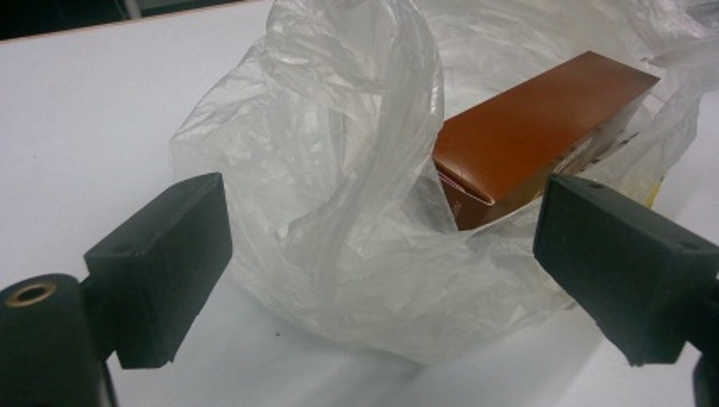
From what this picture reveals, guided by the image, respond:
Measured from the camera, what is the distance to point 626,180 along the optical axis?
162 mm

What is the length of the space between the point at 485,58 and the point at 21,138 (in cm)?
34.5

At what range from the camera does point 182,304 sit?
0.075 m

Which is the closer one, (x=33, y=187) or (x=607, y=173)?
(x=607, y=173)

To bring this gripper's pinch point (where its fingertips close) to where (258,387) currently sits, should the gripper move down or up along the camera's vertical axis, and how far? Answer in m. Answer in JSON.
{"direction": "down", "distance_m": 0.063}

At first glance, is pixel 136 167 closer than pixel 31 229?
No

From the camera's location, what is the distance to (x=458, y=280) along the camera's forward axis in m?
0.118

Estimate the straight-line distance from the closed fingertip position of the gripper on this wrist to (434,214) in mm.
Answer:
37

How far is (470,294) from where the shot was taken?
0.118 m

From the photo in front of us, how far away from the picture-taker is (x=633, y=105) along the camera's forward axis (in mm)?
212

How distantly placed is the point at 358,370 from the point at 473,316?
0.053 metres

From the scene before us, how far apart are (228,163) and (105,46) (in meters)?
0.256

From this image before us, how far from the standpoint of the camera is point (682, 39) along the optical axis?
231mm

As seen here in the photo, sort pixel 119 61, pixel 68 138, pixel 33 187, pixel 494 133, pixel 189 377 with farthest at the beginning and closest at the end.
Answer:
pixel 119 61 > pixel 68 138 > pixel 33 187 > pixel 494 133 > pixel 189 377

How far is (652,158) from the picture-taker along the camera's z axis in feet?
0.557

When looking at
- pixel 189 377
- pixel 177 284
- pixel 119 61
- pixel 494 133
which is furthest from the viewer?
pixel 119 61

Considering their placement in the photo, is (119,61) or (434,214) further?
(119,61)

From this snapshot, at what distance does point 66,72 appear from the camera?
0.928 ft

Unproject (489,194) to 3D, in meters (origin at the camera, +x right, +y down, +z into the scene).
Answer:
(0.051, -0.003, 0.143)

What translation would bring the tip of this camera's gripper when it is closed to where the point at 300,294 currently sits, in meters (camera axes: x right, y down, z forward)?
(-0.034, 0.031, 0.037)

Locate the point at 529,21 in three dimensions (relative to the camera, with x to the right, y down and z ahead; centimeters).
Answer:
(13.9, -14.6, 29.3)

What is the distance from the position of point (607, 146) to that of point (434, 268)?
17.5 centimetres

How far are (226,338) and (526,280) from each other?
11.8 cm

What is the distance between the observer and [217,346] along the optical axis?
0.148 meters

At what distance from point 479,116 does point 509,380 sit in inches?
4.66

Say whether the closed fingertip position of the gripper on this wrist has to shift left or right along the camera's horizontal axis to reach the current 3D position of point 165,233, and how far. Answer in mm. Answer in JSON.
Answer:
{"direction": "left", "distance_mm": 47}

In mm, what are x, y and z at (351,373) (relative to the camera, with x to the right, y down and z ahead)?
(-2, 68, 145)
